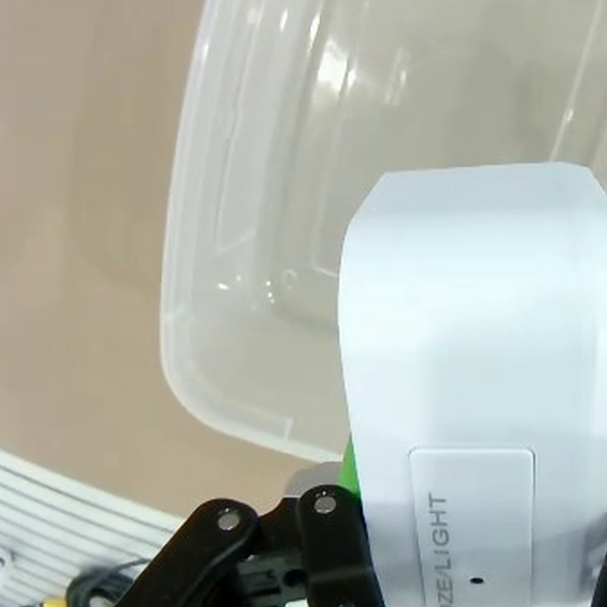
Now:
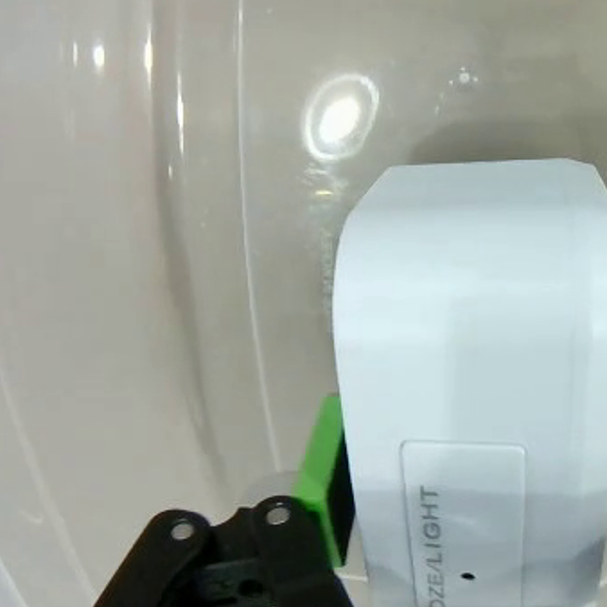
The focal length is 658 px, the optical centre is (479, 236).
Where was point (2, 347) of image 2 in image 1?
[156, 82]
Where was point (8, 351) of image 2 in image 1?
[159, 84]
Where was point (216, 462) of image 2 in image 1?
[282, 176]
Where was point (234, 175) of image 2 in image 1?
[360, 8]
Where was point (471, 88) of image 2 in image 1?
out of view
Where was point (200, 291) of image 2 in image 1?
[317, 66]
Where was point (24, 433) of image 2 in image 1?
[140, 146]
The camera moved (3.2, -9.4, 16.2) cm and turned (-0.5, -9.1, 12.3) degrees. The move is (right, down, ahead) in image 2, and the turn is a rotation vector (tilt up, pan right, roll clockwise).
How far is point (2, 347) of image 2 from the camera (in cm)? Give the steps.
In image 1: (156, 82)
Lens distortion: too large to triangulate
Depth by eye: about 19.0 cm
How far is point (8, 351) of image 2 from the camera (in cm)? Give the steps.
In image 1: (159, 84)
Lens distortion: too large to triangulate
Depth by eye: about 19.1 cm
